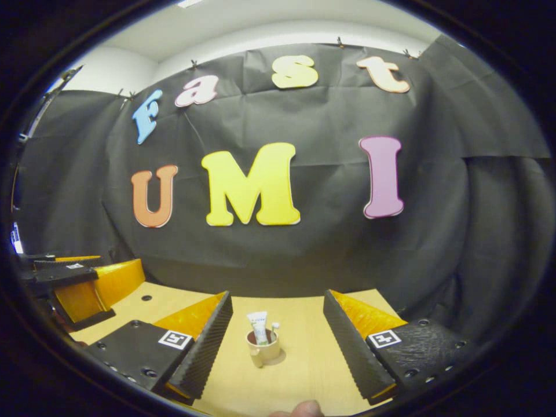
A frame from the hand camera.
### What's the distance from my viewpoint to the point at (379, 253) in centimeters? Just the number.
57.6

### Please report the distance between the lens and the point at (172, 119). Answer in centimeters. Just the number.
67.2

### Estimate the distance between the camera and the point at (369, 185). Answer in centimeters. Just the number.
54.6

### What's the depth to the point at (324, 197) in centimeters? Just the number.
58.6

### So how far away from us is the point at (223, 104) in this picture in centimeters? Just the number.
63.5

